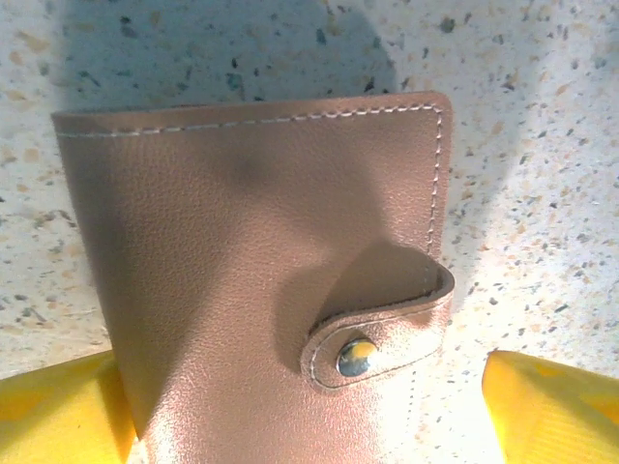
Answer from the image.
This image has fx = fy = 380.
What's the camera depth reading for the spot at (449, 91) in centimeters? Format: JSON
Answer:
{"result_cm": 9.3}
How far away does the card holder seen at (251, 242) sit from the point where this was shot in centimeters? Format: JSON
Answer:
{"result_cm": 6.8}
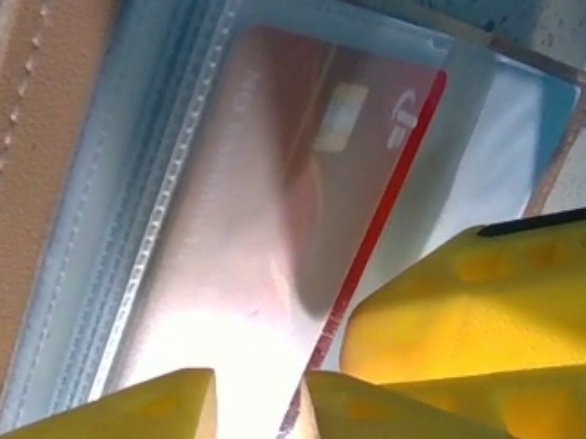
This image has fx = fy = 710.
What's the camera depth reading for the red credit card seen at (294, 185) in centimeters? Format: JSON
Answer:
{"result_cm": 10.5}
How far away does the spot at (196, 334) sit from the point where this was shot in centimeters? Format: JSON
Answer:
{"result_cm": 10.6}
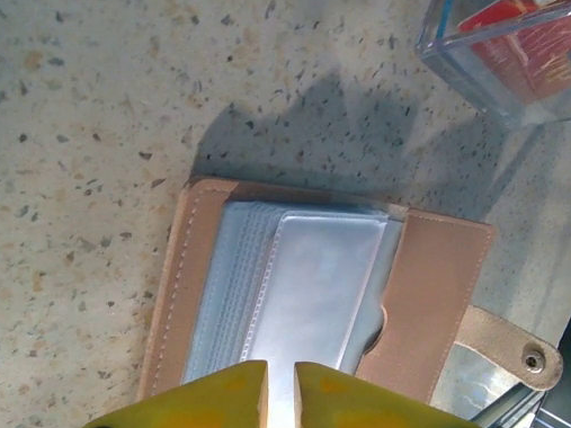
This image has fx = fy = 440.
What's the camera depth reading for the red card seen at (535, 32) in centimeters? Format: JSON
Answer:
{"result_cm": 15.0}
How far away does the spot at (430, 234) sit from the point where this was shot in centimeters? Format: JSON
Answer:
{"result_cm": 18.4}
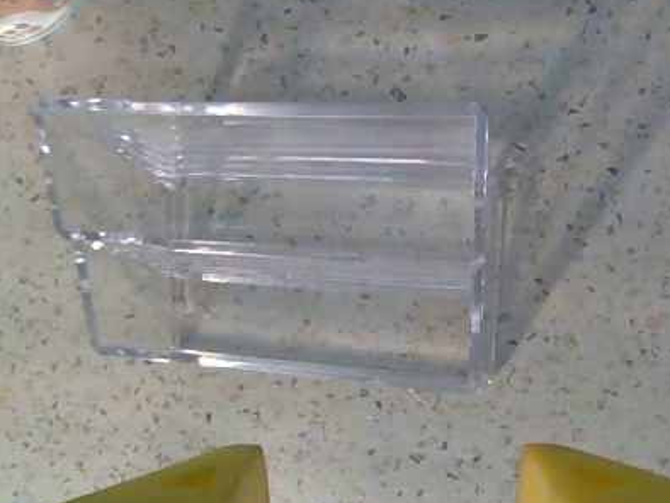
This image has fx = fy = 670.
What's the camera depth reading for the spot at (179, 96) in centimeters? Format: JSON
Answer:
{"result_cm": 21.3}
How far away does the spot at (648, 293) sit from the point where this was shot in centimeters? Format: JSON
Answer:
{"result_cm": 18.3}
